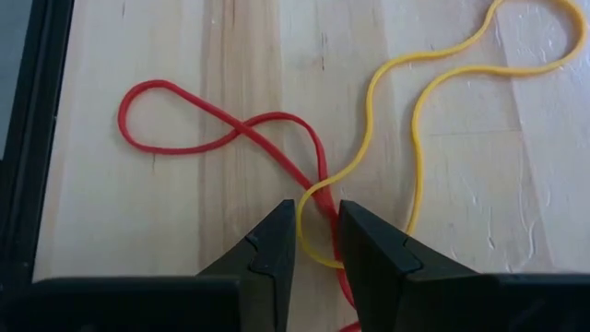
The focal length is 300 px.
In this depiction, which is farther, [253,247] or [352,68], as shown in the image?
[352,68]

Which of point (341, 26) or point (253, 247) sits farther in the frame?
point (341, 26)

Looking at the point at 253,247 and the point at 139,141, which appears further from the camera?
the point at 139,141

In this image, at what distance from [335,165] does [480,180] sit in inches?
1.95

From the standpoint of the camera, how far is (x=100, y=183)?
0.357ft

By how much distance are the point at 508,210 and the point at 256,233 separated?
8.2 centimetres

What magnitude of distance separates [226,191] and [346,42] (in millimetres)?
72

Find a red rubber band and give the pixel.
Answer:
(222, 130)

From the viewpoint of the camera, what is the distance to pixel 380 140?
0.107 m

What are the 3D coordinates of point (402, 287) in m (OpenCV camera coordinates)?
(0.022, 0.025, 0.061)

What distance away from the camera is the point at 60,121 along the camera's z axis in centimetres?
11.6

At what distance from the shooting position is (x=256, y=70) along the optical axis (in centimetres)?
11.6

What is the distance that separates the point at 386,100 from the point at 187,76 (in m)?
0.077

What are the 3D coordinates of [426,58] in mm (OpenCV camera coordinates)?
(49, -40, 112)

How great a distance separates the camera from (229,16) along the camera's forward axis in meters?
0.121

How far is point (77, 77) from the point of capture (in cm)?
12.0

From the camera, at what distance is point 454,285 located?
1.80 inches

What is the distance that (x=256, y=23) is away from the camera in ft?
0.393

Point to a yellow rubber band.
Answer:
[433,84]
